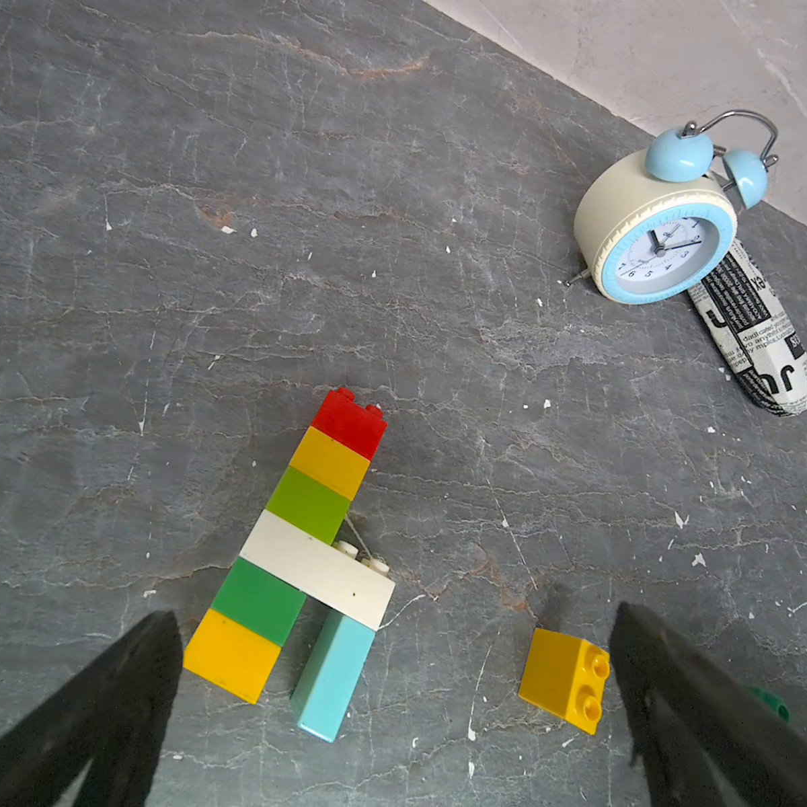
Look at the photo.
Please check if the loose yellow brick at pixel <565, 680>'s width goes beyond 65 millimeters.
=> no
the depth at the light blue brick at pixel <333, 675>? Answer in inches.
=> approximately 6.9 inches
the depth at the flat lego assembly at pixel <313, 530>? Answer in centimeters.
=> approximately 19.1 centimeters
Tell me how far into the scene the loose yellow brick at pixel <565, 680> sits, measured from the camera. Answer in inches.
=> approximately 8.0 inches
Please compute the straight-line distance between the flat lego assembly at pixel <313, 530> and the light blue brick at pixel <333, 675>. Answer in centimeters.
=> approximately 5.2 centimeters
